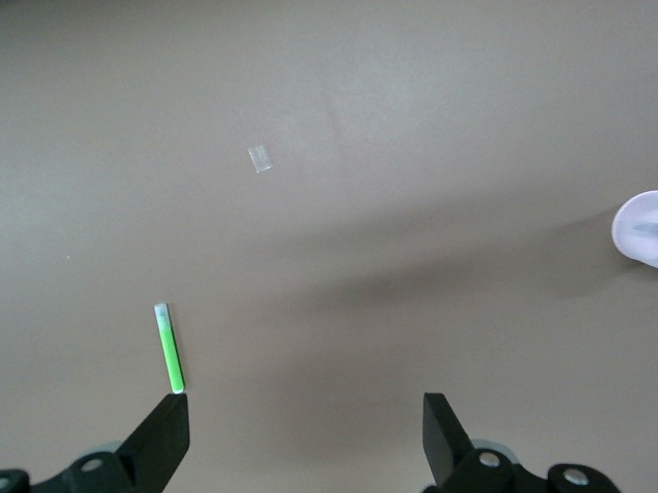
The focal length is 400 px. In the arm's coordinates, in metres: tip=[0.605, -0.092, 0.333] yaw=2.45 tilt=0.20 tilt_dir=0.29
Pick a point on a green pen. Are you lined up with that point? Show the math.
Green pen: at (162, 318)
Going straight down, the gripper lands at: (354, 231)
Error right in the picture: about -0.261 m
Error up in the picture: about -0.120 m
Picture right, in the arm's axes = (cos(yaw), sin(yaw)) = (cos(2.45), sin(2.45)) = (-0.770, 0.638)
Picture up, in the arm's axes = (-sin(yaw), cos(yaw)) = (-0.638, -0.770)
Move = error right * picture right + error up * picture up = -0.261 * (-0.770, 0.638) + (-0.120) * (-0.638, -0.770) = (0.278, -0.074) m
New position = tip + move = (0.605, -0.092) + (0.278, -0.074) = (0.883, -0.166) m
Length of the move = sqrt(0.278^2 + (-0.074)^2) = 0.288 m
Lined up (within 0.02 m)? 0.288 >= 0.02, so no
